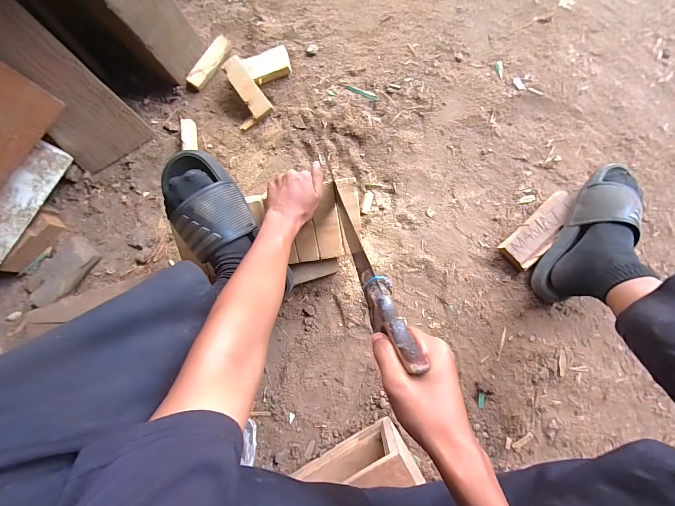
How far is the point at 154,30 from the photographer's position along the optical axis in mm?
571

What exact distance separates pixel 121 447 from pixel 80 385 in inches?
2.35

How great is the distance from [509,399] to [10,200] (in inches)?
38.84

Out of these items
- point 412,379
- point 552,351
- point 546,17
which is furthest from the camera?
point 546,17

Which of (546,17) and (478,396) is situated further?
(546,17)

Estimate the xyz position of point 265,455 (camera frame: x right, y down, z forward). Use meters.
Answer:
(-0.136, 0.382, 0.575)

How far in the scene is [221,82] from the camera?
0.695m

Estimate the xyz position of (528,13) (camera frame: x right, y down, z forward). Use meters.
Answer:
(0.401, -0.505, 0.640)

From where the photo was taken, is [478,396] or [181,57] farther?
[181,57]

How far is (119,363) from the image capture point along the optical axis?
240 mm

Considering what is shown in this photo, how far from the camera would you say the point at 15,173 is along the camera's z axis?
0.548 meters

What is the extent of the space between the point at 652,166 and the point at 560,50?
29.4 cm

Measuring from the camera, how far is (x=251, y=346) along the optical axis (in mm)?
270

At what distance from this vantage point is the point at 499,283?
0.580 m

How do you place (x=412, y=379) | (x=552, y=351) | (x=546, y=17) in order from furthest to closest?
1. (x=546, y=17)
2. (x=552, y=351)
3. (x=412, y=379)

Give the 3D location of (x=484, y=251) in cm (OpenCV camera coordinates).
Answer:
(28.8, -0.2, 59.3)

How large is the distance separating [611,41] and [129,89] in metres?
1.057

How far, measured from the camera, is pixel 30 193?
1.922 feet

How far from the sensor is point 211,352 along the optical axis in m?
0.245

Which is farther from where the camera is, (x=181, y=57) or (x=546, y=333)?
(x=181, y=57)

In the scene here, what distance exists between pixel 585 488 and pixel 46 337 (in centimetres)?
42.6

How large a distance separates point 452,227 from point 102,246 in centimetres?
74.9

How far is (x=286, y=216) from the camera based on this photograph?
0.441m
